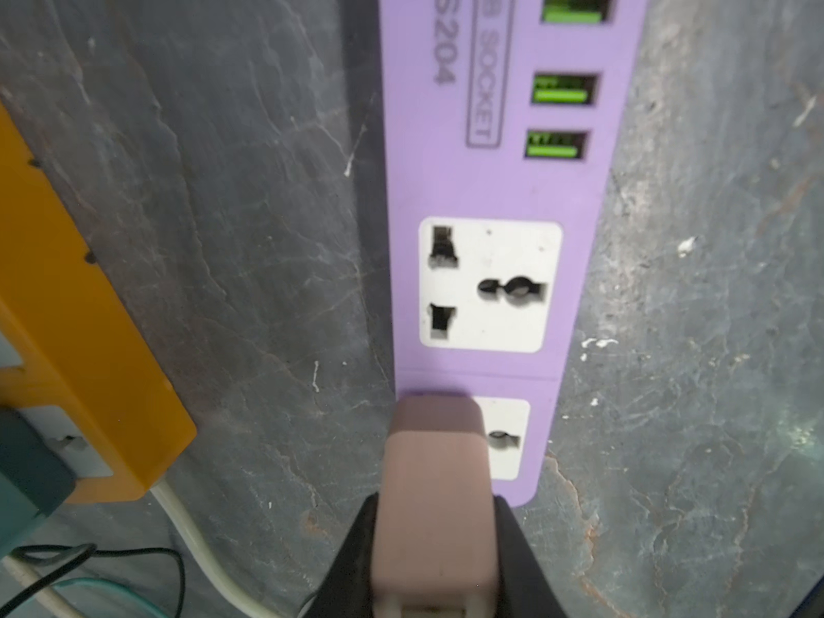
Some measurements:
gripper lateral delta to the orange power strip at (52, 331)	12.3 centimetres to the left
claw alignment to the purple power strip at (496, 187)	1.4 centimetres to the right; 7.7 centimetres up
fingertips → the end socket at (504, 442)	3.1 centimetres
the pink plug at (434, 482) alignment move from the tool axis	0.0 centimetres to the right; 2.1 centimetres up
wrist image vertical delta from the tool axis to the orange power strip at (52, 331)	3.3 centimetres up
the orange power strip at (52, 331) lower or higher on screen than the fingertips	higher
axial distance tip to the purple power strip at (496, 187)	1.7 centimetres
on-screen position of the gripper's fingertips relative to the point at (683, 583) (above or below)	above
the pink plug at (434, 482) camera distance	7.7 centimetres
